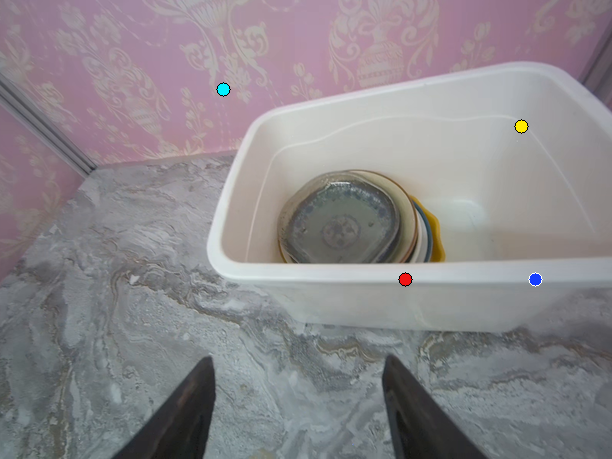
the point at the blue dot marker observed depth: 15.6 centimetres
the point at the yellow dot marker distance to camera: 28.9 centimetres
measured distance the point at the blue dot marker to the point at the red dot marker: 7.2 centimetres
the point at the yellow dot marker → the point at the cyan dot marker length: 50.9 centimetres
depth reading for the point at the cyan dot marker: 53.5 centimetres
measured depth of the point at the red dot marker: 17.2 centimetres
